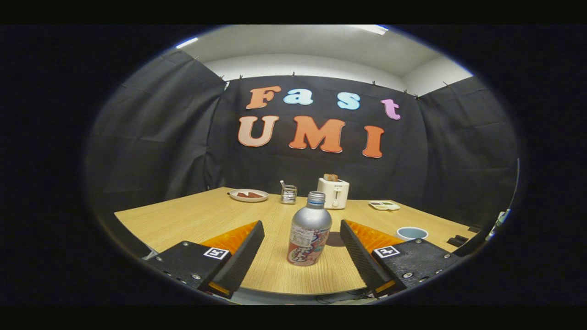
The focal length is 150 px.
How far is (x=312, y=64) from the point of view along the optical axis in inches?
39.90

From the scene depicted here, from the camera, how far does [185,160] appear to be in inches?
30.96

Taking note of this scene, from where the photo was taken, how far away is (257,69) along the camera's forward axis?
1.033m

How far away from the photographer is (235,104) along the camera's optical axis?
36.05 inches

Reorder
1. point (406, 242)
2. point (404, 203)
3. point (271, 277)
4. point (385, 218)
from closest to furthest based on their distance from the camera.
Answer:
point (406, 242) → point (271, 277) → point (385, 218) → point (404, 203)

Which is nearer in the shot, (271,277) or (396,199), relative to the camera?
(271,277)

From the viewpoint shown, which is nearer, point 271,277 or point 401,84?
point 271,277

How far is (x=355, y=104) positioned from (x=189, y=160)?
1158 mm

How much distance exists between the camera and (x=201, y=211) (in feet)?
1.411

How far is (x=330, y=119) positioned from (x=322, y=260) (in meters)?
0.839

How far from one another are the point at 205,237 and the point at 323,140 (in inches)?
31.17

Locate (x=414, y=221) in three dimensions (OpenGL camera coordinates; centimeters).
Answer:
(49.0, -24.1, -44.7)

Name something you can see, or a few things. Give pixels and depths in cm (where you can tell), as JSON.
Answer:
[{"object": "silver bottle", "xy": [309, 230], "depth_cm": 20.8}, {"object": "light blue cup", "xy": [412, 233]}, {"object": "wooden table", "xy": [196, 215], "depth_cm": 38.9}, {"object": "plate", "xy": [248, 195]}, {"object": "small metal holder", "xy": [288, 194], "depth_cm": 67.2}, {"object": "white toaster", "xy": [334, 193], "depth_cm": 61.5}]

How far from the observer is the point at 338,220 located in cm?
50.2

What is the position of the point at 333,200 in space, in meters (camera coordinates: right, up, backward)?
(0.156, -0.144, -0.617)

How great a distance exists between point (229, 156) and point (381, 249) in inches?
39.46

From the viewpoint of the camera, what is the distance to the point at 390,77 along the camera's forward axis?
3.315ft

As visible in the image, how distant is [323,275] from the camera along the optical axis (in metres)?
0.191
